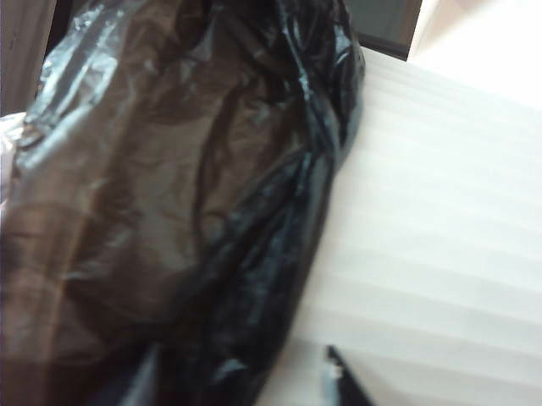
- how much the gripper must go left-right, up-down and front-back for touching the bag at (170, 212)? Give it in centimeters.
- 1.3 centimetres left, 3.9 centimetres up and 0.4 centimetres forward, relative to the hand.
